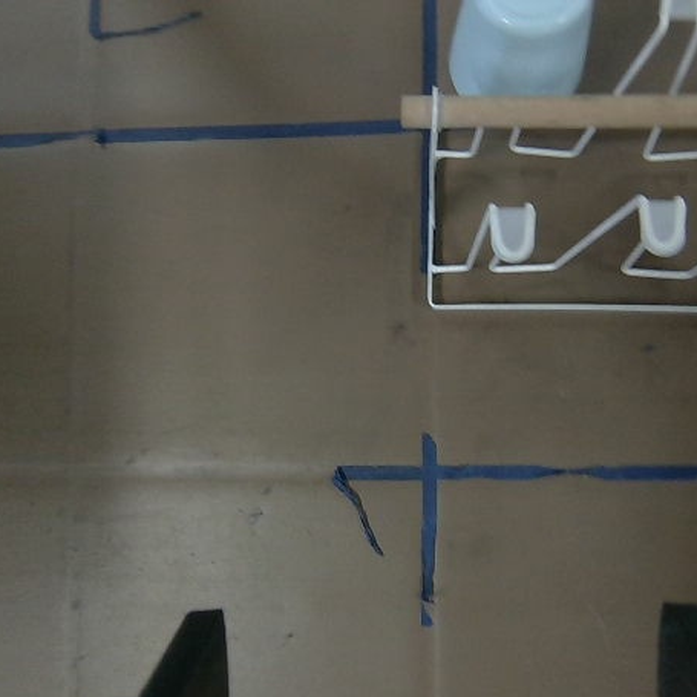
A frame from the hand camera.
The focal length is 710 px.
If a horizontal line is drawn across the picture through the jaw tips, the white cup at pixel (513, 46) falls above it.
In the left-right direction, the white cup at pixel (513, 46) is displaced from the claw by 48 mm right.
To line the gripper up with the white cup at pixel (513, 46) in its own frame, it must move 189 mm up.
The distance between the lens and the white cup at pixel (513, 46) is 338 mm.
